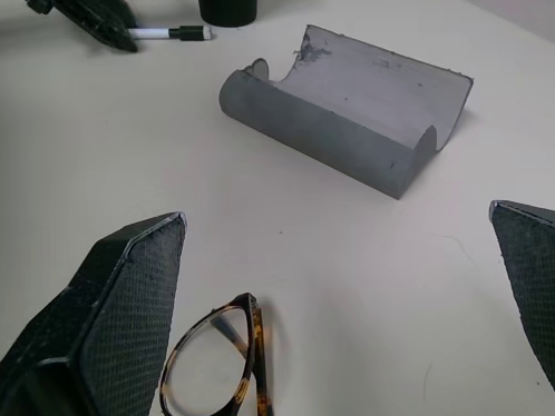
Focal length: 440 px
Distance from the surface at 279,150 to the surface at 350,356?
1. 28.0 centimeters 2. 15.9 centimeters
2. 15.9 centimeters
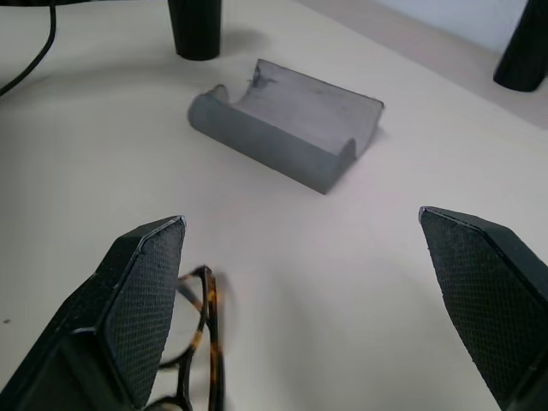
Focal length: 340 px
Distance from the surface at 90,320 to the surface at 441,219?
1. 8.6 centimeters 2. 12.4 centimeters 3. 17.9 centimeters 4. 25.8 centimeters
1. 8.6 centimeters
